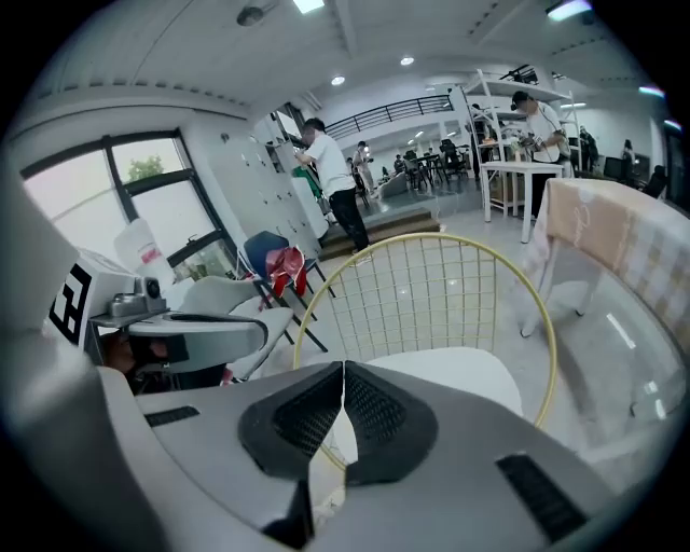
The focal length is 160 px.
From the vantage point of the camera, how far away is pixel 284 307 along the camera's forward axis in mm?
867

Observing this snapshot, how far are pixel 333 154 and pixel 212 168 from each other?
1325 mm

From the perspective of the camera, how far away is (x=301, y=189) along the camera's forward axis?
2194 mm

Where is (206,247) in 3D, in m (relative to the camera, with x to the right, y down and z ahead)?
(-1.543, -0.365, 1.480)

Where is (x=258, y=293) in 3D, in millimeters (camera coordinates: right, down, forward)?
(-530, 86, 931)

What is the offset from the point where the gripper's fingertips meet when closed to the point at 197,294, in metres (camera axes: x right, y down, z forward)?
(-0.875, 0.037, 0.674)

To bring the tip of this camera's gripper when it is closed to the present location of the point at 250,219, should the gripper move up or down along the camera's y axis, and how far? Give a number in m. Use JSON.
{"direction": "up", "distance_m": 0.713}

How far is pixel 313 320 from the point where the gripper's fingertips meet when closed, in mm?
1333

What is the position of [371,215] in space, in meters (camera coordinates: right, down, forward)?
(0.454, -1.080, 2.570)

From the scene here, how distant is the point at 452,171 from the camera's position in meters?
3.536

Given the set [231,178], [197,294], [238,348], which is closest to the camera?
[238,348]

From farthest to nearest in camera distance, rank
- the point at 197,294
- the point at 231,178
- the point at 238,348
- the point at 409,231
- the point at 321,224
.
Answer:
1. the point at 321,224
2. the point at 409,231
3. the point at 231,178
4. the point at 197,294
5. the point at 238,348

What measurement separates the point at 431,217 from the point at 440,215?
0.589 feet

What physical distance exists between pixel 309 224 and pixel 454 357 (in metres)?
2.389

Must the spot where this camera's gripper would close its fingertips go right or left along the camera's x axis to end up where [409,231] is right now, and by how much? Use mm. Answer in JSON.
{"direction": "right", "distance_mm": 854}

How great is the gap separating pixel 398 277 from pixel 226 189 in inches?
79.82

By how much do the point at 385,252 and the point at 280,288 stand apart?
1.321 meters

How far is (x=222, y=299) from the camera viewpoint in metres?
0.864

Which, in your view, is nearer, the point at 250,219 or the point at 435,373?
the point at 435,373

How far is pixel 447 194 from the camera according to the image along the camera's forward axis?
7.274 feet

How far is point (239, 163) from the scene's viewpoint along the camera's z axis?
1.250 metres

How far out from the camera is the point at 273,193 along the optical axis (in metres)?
1.634

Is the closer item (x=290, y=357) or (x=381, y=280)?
(x=290, y=357)

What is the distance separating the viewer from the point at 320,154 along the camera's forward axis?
1289 millimetres

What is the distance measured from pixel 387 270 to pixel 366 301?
0.483 meters

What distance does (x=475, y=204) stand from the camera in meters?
2.070

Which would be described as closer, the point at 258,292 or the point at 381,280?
the point at 258,292
